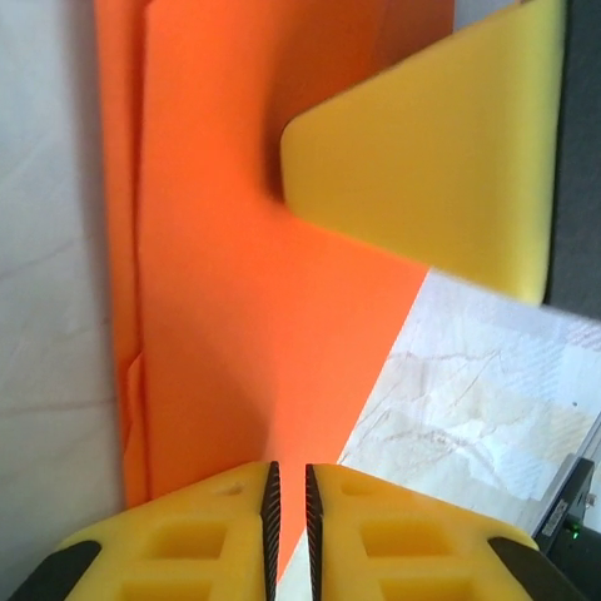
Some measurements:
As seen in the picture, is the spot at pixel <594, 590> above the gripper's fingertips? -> no
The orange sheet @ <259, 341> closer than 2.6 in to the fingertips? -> yes
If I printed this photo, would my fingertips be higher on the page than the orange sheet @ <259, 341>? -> no
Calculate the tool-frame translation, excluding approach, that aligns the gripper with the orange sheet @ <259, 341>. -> 0.2 in to the left, then 1.1 in up
